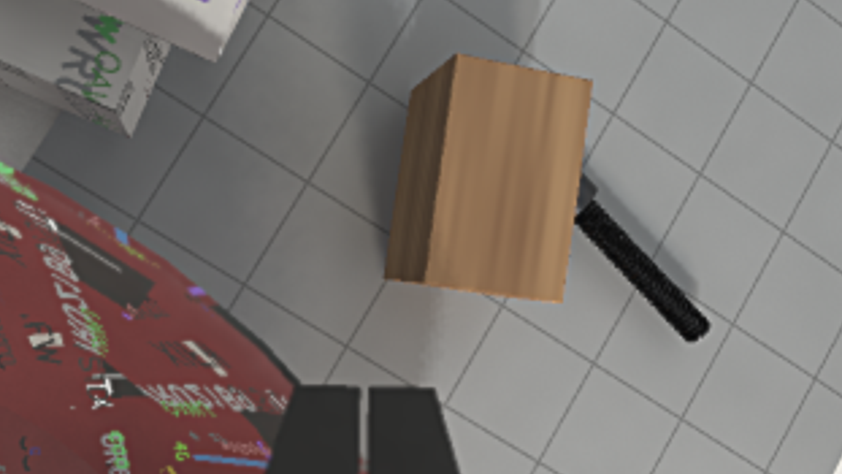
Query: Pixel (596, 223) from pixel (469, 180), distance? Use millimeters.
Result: 51
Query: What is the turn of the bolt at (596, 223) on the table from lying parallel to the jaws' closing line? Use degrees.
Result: 43
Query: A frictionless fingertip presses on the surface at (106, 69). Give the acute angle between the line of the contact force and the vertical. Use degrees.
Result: 0
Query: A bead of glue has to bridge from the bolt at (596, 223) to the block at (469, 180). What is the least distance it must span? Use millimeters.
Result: 5
